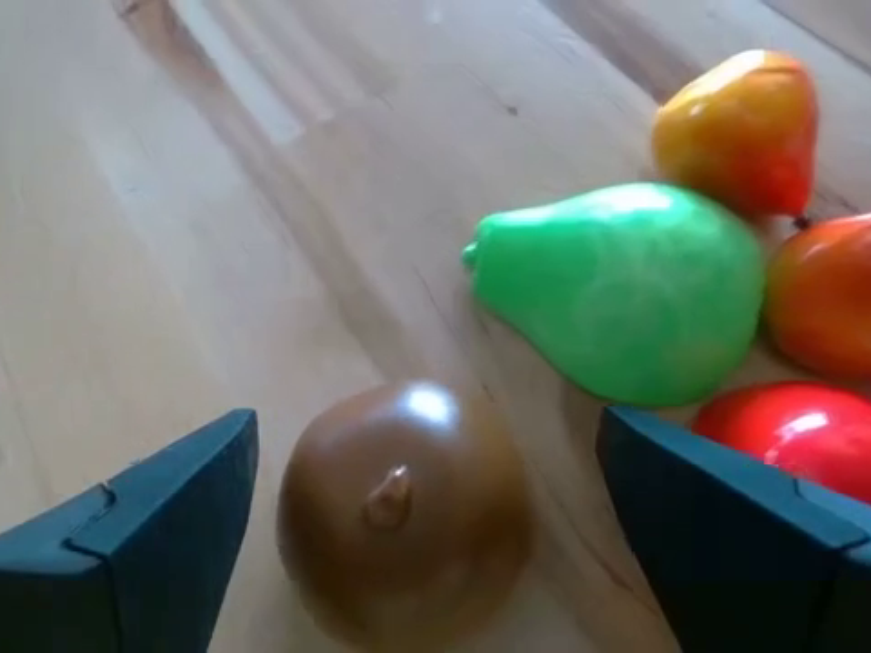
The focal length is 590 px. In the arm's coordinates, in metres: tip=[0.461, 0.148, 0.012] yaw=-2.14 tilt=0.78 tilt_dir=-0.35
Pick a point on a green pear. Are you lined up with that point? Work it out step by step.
Green pear: pixel (626, 291)
Spot straight below the gripper: (441, 425)
Offset right in the image ≈ 0.036 m
Offset up in the image ≈ 0.024 m
Image right, in the arm's axes = (cos(yaw), sin(yaw)) = (cos(-2.14), sin(-2.14)) = (-0.539, -0.842)
Image up, in the arm's axes = (-sin(yaw), cos(yaw)) = (0.842, -0.539)
Move = offset right × image right + offset up × image up = 0.036 × (-0.539, -0.842) + 0.024 × (0.842, -0.539) = (0.001, -0.043) m
New position = tip + move = (0.461, 0.148) + (0.001, -0.043) = (0.462, 0.105) m
Length of the move = √(0.001² + (-0.043)²) = 0.043 m
Lined up (within 0.02 m)? 0.043 ≥ 0.02, so no
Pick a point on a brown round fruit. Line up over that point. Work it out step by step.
Brown round fruit: pixel (400, 506)
Spot straight below the gripper: (441, 425)
Offset right in the image ≈ -0.006 m
Offset up in the image ≈ -0.015 m
Image right, in the arm's axes = (cos(yaw), sin(yaw)) = (cos(-2.14), sin(-2.14)) = (-0.539, -0.842)
Image up, in the arm's axes = (-sin(yaw), cos(yaw)) = (0.842, -0.539)
Move = offset right × image right + offset up × image up = -0.006 × (-0.539, -0.842) + (-0.015) × (0.842, -0.539) = (-0.009, 0.013) m
New position = tip + move = (0.461, 0.148) + (-0.009, 0.013) = (0.452, 0.161) m
Length of the move = √((-0.009)² + 0.013²) = 0.016 m
Lined up already (within 0.02 m)? 0.016 < 0.02, so yes
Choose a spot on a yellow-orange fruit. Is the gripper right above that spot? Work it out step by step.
Yellow-orange fruit: pixel (737, 131)
Spot straight below the gripper: (441, 425)
Offset right in the image ≈ 0.062 m
Offset up in the image ≈ 0.056 m
Image right, in the arm's axes = (cos(yaw), sin(yaw)) = (cos(-2.14), sin(-2.14)) = (-0.539, -0.842)
Image up, in the arm's axes = (-sin(yaw), cos(yaw)) = (0.842, -0.539)
Move = offset right × image right + offset up × image up = 0.062 × (-0.539, -0.842) + 0.056 × (0.842, -0.539) = (0.014, -0.082) m
New position = tip + move = (0.461, 0.148) + (0.014, -0.082) = (0.475, 0.066) m
Length of the move = √(0.014² + (-0.082)²) = 0.083 m
Lined up (within 0.02 m)? 0.083 ≥ 0.02, so no
